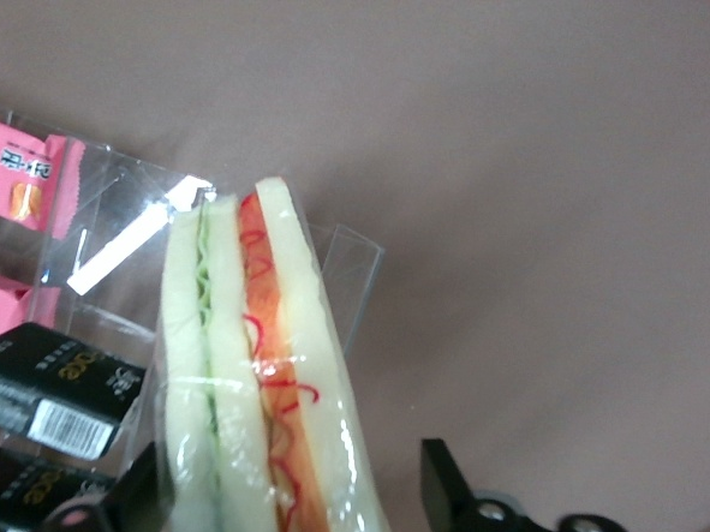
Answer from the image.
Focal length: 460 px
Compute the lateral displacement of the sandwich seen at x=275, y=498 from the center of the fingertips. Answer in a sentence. For the fingers to line up with the sandwich, the hand should shift 4mm to the left.
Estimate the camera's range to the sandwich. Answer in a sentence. The camera is separated from the sandwich by 115mm.
